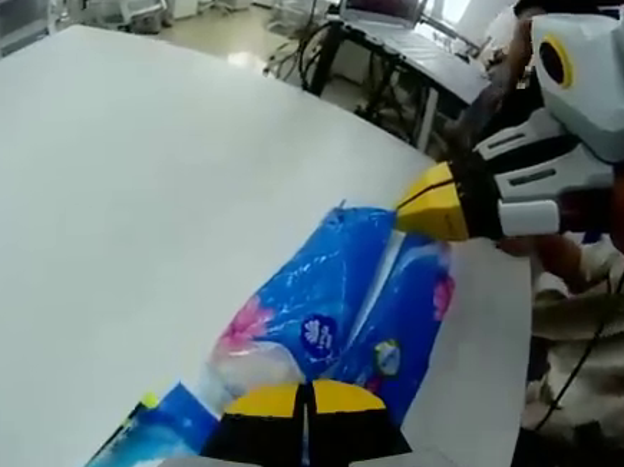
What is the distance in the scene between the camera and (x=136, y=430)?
0.105 metres

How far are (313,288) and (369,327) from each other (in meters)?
0.030

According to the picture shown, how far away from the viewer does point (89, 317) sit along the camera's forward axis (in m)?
0.158

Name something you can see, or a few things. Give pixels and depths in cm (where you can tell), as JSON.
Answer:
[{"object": "white table", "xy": [81, 206], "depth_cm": 20.4}, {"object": "seated person", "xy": [611, 321]}, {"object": "laptop desk", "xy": [436, 59], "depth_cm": 44.8}]

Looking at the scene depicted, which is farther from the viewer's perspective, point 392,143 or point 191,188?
point 392,143

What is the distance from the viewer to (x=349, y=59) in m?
2.197

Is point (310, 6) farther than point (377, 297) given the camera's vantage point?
Yes

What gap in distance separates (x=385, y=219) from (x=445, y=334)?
0.443 ft

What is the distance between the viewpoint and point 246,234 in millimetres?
235

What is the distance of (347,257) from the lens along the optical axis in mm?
139

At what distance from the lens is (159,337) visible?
0.168m

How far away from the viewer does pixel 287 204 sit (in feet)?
0.879

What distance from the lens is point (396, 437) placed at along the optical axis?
0.067 m

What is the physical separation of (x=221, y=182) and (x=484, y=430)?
315mm

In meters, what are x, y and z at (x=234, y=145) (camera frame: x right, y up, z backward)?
(-0.080, 0.093, -0.300)

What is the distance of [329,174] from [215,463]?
0.284 meters

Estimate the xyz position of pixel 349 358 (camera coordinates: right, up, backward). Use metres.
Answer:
(0.016, -0.051, -0.116)

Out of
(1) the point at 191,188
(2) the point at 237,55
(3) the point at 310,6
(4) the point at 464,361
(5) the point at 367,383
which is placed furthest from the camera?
(2) the point at 237,55
